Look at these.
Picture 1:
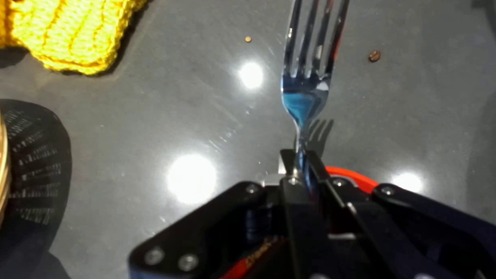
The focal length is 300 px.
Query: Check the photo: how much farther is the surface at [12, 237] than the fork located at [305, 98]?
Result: ~0.089 m
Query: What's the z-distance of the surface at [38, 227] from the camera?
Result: ~0.240 m
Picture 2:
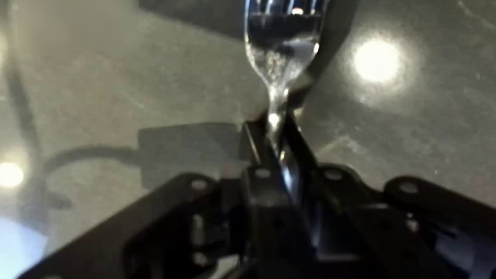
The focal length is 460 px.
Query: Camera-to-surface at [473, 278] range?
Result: ~0.115 m
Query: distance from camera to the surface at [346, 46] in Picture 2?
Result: ~0.160 m
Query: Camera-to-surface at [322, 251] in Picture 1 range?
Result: ~0.078 m
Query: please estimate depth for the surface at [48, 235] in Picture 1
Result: ~0.240 m
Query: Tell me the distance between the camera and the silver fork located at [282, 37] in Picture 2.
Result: ~0.150 m
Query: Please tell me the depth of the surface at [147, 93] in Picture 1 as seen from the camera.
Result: ~0.268 m
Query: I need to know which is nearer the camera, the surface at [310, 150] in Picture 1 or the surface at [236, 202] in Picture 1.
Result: the surface at [236, 202] in Picture 1
